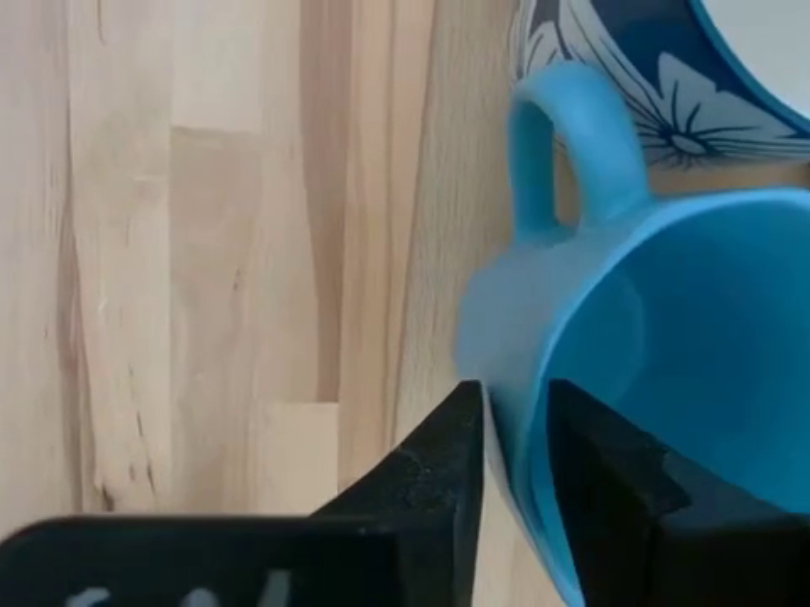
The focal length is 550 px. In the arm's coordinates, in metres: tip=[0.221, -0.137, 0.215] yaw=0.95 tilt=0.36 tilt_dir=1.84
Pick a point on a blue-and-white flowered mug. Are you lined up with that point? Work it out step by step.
Blue-and-white flowered mug: pixel (743, 69)
Going straight down, the gripper lands at: (518, 399)
Gap right in the image: about 0.026 m
Gap up in the image: about 0.057 m
Image right, in the arm's axes = (cos(yaw), sin(yaw)) = (cos(0.95), sin(0.95)) = (0.582, 0.813)
Image up, in the arm's axes = (-sin(yaw), cos(yaw)) = (-0.813, 0.582)
Move = gap right * image right + gap up * image up = 0.026 * (0.582, 0.813) + 0.057 * (-0.813, 0.582) = (-0.031, 0.054) m
Goal = tip + move = (0.221, -0.137) + (-0.031, 0.054) = (0.190, -0.083) m
Length of the move = sqrt((-0.031)^2 + 0.054^2) = 0.062 m
Lined up (within 0.02 m)? 0.062 >= 0.02, so no
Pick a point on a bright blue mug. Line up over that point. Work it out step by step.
Bright blue mug: pixel (726, 339)
Going straight down, the gripper lands at: (518, 399)
Gap right in the image: about 0.071 m
Gap up in the image: about 0.005 m
Image right, in the arm's axes = (cos(yaw), sin(yaw)) = (cos(0.95), sin(0.95)) = (0.582, 0.813)
Image up, in the arm's axes = (-sin(yaw), cos(yaw)) = (-0.813, 0.582)
Move = gap right * image right + gap up * image up = 0.071 * (0.582, 0.813) + 0.005 * (-0.813, 0.582) = (0.037, 0.061) m
Goal = tip + move = (0.221, -0.137) + (0.037, 0.061) = (0.258, -0.076) m
Length of the move = sqrt(0.037^2 + 0.061^2) = 0.071 m
Already lined up (within 0.02 m)? 0.071 >= 0.02, so no
